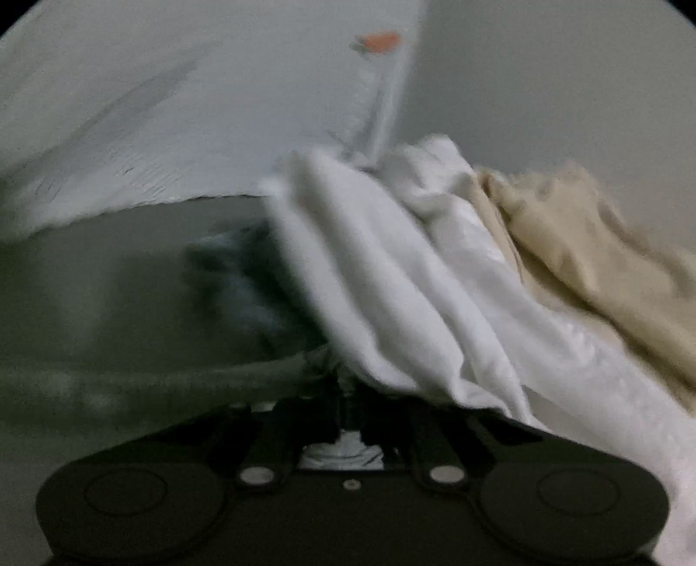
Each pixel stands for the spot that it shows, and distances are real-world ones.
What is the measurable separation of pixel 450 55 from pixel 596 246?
0.357 m

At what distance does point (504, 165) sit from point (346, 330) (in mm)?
363

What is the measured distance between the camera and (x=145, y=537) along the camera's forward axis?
0.032m

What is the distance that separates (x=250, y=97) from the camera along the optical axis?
1.057 feet

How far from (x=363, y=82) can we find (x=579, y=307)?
398 millimetres

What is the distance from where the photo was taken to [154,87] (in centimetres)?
25.5

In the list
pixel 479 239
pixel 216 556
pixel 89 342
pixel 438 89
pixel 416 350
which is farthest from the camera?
pixel 438 89

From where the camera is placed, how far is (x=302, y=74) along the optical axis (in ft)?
1.086

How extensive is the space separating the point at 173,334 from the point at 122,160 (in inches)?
10.09

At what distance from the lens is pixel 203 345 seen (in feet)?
0.672

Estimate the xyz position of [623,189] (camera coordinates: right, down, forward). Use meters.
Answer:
(0.280, -0.115, 0.236)

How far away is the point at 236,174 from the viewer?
1.232ft

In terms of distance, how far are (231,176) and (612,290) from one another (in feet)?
1.349

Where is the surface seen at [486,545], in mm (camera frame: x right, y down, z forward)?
(20, 37, 36)

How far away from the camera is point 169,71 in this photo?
0.826ft

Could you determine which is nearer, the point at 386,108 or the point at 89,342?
the point at 89,342

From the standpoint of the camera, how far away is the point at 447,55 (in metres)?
0.340

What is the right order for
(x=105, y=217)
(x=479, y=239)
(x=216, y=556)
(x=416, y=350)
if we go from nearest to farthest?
(x=216, y=556) → (x=416, y=350) → (x=479, y=239) → (x=105, y=217)

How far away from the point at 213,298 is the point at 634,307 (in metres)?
0.263

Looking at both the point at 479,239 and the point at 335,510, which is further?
the point at 479,239

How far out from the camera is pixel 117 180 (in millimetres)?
296

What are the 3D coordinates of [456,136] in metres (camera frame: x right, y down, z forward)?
(0.137, -0.222, 0.386)

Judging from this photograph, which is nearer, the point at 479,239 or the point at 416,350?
the point at 416,350
